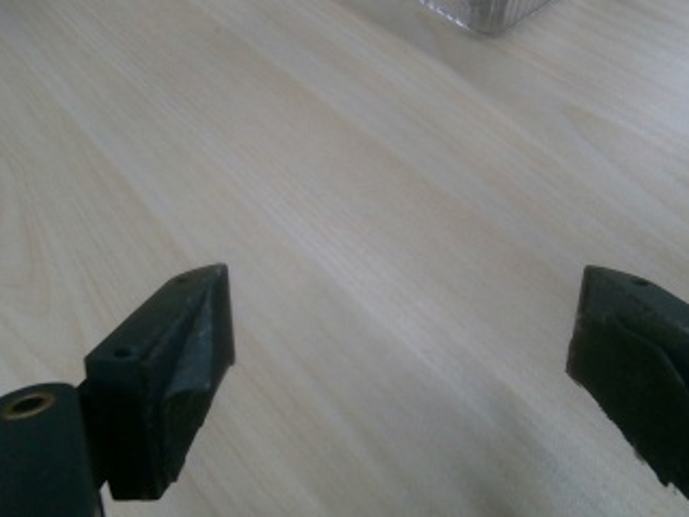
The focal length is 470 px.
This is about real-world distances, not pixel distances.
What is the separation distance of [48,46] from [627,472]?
28.9 cm

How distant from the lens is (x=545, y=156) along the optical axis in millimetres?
171

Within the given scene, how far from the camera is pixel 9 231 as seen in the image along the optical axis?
6.89 inches

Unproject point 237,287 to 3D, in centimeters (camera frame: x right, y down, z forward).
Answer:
(-3.5, 1.0, 15.6)

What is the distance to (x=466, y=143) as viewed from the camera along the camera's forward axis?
0.18 m

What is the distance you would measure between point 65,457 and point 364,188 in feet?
0.43

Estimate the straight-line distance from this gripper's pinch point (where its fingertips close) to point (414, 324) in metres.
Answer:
0.04

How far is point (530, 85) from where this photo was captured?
18.9 cm

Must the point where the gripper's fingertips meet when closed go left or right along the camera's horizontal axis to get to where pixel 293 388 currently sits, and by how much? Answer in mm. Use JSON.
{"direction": "left", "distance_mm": 27}

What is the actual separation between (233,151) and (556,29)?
5.99 inches

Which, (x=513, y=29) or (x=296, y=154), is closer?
(x=296, y=154)

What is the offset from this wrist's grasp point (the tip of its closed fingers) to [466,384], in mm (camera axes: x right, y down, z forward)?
(23, 30, 22)

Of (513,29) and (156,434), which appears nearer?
(156,434)

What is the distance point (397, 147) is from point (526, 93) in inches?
2.34

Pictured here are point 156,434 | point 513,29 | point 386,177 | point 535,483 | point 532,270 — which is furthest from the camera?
point 513,29

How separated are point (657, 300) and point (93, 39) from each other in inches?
10.06

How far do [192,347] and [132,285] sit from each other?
9.3 centimetres

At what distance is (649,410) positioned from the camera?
74mm

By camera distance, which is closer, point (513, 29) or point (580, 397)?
point (580, 397)

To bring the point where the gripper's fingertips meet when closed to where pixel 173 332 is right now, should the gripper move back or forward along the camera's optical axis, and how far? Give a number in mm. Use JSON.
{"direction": "back", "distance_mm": 39}

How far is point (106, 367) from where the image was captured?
6.4cm

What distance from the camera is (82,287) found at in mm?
160

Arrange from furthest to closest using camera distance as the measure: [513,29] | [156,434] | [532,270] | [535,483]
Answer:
[513,29], [532,270], [535,483], [156,434]

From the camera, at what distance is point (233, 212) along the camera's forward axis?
0.17 m

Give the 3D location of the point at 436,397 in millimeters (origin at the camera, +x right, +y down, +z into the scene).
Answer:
(26, 40, 133)

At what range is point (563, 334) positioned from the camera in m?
0.14

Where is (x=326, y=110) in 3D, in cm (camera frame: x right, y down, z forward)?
(-0.7, -6.0, 19.1)
